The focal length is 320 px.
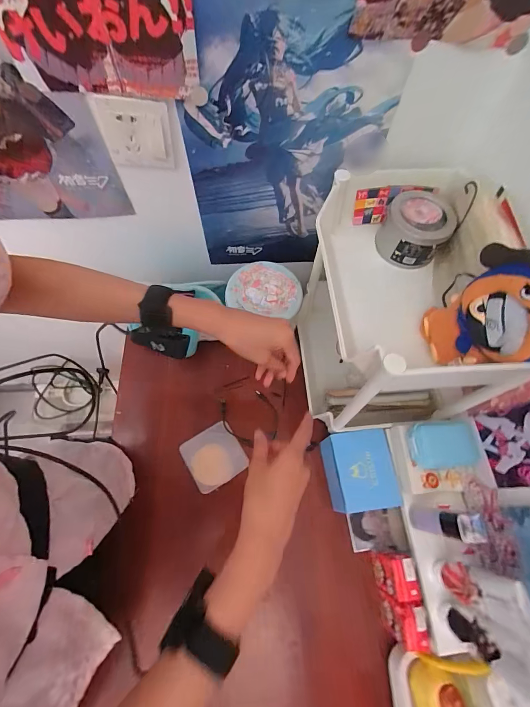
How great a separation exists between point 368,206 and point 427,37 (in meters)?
0.179

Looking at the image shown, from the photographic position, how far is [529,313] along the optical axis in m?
0.291

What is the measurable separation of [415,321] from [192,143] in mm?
407

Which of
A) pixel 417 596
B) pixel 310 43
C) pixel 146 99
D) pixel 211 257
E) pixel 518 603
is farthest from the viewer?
pixel 211 257

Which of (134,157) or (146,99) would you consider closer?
(146,99)

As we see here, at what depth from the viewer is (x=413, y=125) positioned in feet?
1.397

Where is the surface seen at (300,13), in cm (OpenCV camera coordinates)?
(3.6, -34.1, 32.0)

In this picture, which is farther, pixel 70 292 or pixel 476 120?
pixel 476 120

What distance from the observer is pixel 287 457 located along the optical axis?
0.344 metres

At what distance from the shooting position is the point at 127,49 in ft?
1.116

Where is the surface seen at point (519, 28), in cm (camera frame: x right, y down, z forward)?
(26.8, -34.3, 33.6)

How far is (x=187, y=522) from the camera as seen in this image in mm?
548

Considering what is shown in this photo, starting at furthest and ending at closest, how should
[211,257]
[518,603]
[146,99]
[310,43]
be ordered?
[211,257] > [146,99] > [310,43] > [518,603]

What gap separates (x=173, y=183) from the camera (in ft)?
1.622

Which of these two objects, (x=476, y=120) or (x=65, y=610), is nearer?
(x=65, y=610)

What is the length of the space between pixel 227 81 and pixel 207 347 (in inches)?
16.57

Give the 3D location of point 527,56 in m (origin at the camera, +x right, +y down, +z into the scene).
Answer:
(0.292, -0.331, 0.355)

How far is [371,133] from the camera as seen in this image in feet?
1.404

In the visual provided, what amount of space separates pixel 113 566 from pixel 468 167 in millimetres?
785

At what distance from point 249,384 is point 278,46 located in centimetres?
48.7

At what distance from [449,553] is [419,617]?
0.301ft

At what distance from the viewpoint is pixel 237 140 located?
1.436 feet

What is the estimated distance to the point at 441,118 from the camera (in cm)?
41.8
